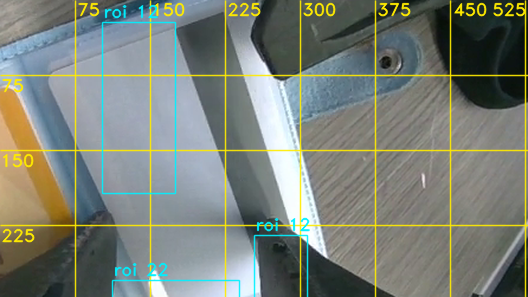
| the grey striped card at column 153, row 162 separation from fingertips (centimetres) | 2.1 |
